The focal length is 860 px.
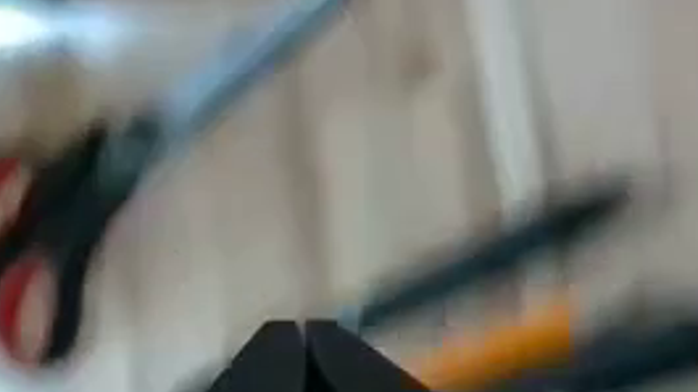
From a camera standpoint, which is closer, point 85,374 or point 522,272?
point 522,272

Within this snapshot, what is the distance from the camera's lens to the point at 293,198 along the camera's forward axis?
0.746 ft

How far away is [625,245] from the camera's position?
180 mm

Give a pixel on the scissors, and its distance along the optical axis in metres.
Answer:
(80,209), 0.274 metres

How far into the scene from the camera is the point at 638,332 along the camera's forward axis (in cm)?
17.6

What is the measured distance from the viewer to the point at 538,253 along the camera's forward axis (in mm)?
190

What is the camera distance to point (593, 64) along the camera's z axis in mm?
182

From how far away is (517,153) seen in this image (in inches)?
7.57

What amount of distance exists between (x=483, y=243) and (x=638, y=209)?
0.112 ft

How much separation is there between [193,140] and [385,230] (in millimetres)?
68

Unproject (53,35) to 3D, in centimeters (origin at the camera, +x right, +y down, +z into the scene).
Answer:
(-9.9, -5.4, 27.7)

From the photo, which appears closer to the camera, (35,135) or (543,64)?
(543,64)

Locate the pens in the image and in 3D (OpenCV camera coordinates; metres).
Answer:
[525,327], at (0.038, 0.029, 0.191)

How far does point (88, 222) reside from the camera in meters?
0.272

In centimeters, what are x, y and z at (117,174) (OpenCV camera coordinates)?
(-7.4, -0.7, 26.4)

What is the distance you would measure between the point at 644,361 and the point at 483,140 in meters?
0.057

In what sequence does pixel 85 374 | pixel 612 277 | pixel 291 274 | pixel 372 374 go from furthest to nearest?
1. pixel 85 374
2. pixel 291 274
3. pixel 612 277
4. pixel 372 374

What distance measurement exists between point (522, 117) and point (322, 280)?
2.66 inches

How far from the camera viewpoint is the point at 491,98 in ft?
0.638
